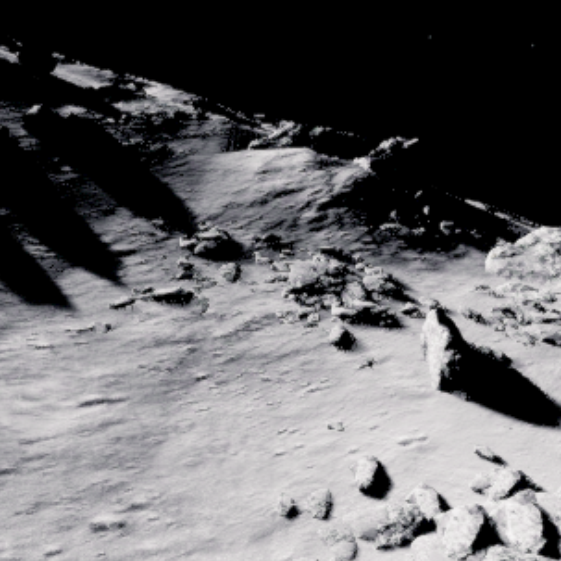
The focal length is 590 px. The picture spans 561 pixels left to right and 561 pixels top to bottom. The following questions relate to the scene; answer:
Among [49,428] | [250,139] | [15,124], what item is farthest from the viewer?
[250,139]

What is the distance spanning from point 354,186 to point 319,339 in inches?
644

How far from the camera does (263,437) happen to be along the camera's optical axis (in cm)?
1797

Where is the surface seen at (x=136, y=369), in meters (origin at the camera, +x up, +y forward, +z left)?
(-2.96, 21.39, 5.03)

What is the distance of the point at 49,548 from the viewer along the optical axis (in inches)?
522

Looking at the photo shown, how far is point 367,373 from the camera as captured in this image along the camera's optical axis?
21.2 metres

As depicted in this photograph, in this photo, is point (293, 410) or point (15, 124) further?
point (15, 124)

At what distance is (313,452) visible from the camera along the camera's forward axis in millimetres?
17191

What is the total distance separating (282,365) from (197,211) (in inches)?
593

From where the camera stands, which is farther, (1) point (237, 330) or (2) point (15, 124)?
(2) point (15, 124)

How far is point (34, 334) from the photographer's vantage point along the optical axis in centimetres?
2276

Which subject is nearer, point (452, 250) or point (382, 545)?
point (382, 545)

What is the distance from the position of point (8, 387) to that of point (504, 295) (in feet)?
67.8

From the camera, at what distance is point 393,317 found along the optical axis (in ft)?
82.5

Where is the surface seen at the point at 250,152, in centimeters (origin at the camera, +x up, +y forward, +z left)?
(941, 4211, 213)

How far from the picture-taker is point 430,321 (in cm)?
2055

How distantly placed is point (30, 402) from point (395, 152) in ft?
96.3

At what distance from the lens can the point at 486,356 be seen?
68.0 ft

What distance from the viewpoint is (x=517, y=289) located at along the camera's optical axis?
27.8 m

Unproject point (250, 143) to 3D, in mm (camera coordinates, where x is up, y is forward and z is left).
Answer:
(10652, 44403, 2247)

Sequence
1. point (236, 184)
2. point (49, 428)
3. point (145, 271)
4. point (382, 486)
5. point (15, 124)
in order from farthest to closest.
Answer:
point (15, 124), point (236, 184), point (145, 271), point (49, 428), point (382, 486)

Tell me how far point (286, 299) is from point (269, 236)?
628 cm

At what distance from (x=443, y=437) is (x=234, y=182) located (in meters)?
24.4
